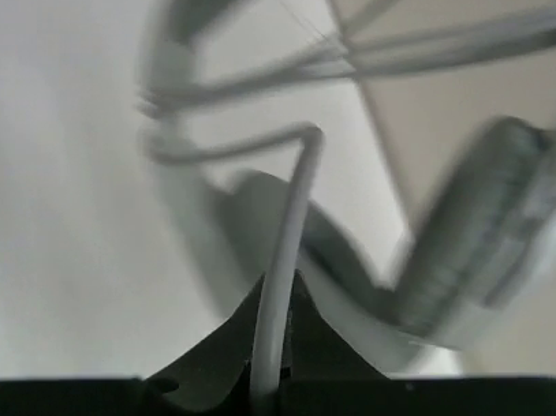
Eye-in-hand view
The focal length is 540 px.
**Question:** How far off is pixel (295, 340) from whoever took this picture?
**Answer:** It's 9.5 cm away.

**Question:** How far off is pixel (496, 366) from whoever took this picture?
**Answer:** It's 62.9 cm away.

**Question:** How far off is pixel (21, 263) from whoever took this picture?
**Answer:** It's 48.8 cm away.

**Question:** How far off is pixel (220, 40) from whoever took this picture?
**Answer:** It's 67.5 cm away.

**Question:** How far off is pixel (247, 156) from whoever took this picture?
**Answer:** It's 62.6 cm away.

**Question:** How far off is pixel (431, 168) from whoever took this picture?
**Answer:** It's 65.9 cm away.

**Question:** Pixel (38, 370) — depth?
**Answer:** 46.6 cm from the camera.

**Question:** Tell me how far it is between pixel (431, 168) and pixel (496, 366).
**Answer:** I'd say 25.0 cm.

